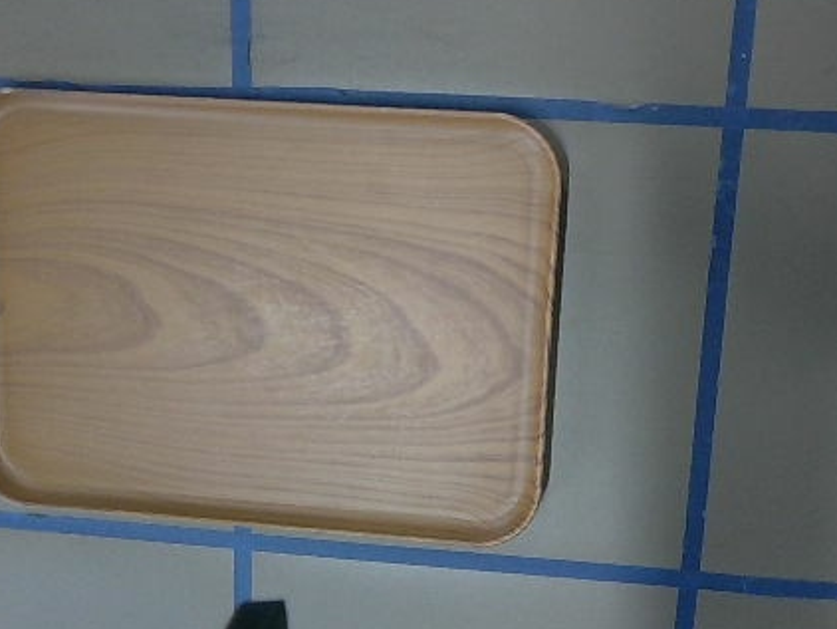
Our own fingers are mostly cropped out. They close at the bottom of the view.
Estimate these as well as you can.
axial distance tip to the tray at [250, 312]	32.8 cm
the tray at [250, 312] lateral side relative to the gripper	Left
